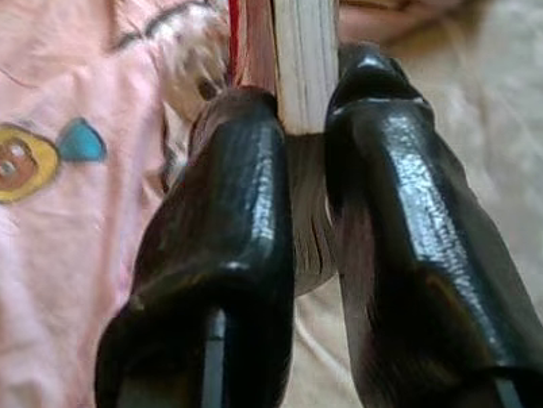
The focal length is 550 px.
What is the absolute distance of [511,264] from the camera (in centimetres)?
7.0

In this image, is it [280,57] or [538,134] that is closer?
[280,57]

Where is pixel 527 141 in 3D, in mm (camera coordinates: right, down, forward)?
(217, -53, 446)

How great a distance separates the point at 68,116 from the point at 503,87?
386mm

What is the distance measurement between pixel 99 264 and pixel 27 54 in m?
0.27

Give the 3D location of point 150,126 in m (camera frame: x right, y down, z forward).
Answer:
(-0.101, -0.065, 0.448)

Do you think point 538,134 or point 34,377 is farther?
point 538,134

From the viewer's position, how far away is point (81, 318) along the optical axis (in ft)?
1.22

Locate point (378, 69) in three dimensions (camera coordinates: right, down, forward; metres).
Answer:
(0.015, -0.019, 0.075)

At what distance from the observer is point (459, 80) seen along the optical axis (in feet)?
1.61

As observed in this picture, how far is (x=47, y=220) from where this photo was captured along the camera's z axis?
1.323 ft

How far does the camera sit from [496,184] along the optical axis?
42.6cm

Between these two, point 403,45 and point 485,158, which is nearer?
point 485,158

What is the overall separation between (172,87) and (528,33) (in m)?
0.35

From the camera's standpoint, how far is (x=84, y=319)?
370 millimetres

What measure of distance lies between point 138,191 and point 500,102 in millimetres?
324

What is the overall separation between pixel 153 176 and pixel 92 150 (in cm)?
5.6

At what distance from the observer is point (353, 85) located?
7.5cm

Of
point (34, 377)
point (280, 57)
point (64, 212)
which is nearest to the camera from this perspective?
point (280, 57)

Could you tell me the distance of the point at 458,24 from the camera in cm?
53.2

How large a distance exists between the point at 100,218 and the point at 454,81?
1.097 ft

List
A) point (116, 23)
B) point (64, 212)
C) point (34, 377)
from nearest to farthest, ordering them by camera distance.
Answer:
1. point (34, 377)
2. point (64, 212)
3. point (116, 23)

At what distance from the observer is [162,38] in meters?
0.52
